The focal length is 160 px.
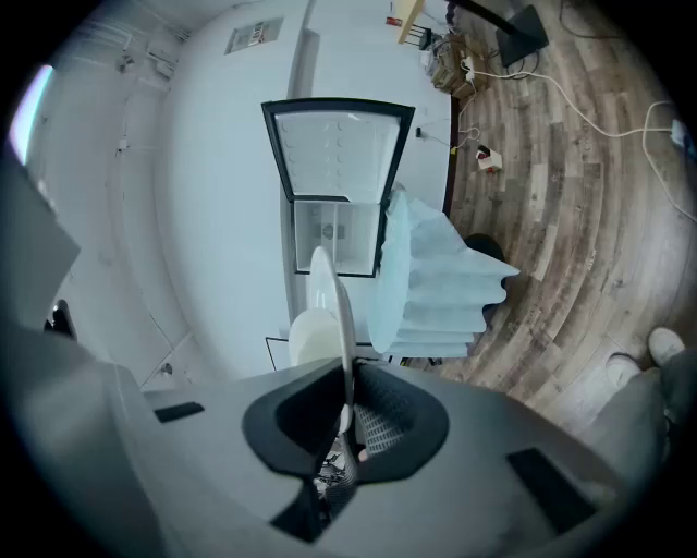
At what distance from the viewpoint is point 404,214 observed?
54.0 cm

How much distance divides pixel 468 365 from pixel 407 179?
1.498 meters

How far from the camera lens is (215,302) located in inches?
58.72

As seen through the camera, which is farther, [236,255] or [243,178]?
[236,255]

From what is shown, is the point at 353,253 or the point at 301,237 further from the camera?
the point at 353,253

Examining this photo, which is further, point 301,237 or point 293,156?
point 301,237

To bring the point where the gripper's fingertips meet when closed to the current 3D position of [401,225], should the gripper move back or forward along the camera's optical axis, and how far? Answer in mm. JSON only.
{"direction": "forward", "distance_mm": 462}

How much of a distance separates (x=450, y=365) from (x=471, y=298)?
994mm

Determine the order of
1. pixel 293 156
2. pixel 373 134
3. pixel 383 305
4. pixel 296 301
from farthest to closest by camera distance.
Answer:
1. pixel 296 301
2. pixel 383 305
3. pixel 293 156
4. pixel 373 134

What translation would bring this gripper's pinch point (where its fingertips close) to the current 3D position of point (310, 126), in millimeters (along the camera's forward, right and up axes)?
(288, -111, 507)

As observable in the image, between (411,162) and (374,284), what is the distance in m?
1.054

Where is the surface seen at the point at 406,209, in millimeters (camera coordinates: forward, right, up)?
(524, 196, 225)

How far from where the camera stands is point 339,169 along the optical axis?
1.789 ft

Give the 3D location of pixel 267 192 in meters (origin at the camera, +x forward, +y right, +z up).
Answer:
(1.113, -0.632, 0.642)

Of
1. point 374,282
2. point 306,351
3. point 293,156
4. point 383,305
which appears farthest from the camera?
point 374,282

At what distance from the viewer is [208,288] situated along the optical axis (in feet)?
4.681

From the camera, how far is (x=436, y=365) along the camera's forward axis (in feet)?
4.275

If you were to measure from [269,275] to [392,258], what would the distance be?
1.127 meters

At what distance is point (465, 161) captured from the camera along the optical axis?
1007 mm

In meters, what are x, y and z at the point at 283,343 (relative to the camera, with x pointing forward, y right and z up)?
(1.489, -0.647, -0.671)

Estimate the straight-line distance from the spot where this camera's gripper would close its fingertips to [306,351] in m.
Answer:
0.043

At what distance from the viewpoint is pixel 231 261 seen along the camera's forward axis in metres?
1.318

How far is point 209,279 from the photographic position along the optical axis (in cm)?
138.9

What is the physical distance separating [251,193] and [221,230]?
44.1 centimetres

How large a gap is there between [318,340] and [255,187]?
4.616 ft

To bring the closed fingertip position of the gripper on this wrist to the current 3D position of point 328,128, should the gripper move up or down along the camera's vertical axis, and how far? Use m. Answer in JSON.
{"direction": "up", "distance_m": 0.505}

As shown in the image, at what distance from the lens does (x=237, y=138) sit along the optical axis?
3.067 feet
